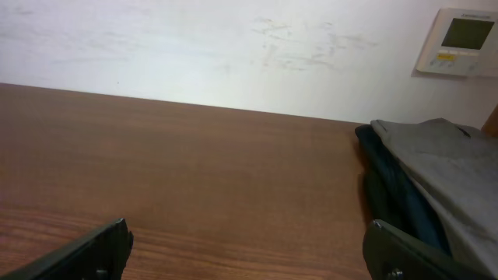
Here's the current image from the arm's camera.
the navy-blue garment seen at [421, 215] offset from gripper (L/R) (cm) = right by 22.4
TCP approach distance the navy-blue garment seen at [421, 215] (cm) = 18.3
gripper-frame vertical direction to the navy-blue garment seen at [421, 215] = down
